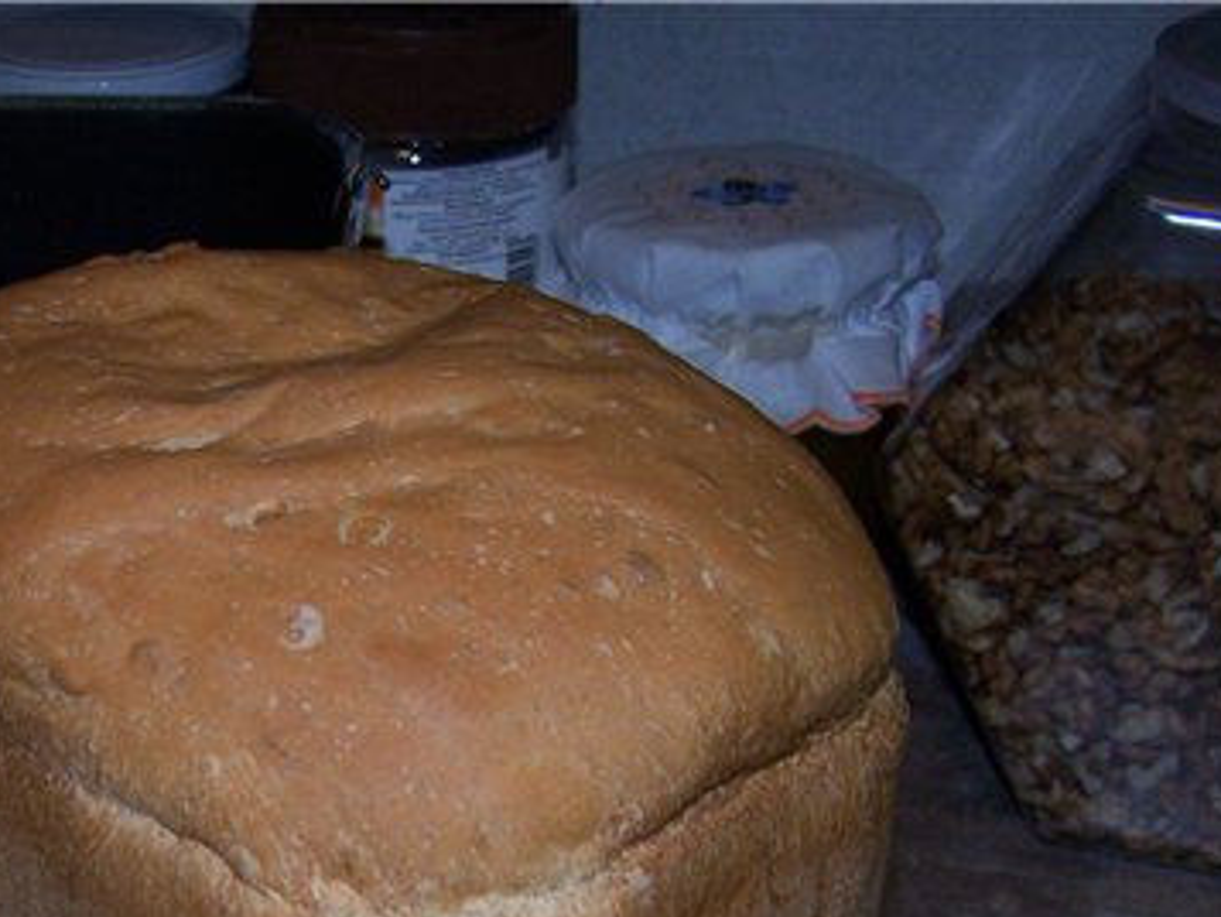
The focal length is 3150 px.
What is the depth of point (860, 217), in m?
0.697
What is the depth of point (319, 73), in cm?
70.4
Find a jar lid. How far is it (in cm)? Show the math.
Location: (764, 272)
Edges: (562, 207), (935, 330)
Span in the image = sqrt((935 - 562)^2 + (330 - 207)^2) = 393 px
True span ≈ 8.7 cm
Distance = focal length * true span / span in the image = 3150 * 8.7 / 393 = 69.7 cm
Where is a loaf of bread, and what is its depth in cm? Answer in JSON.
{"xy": [333, 887], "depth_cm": 43.8}
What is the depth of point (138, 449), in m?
0.466
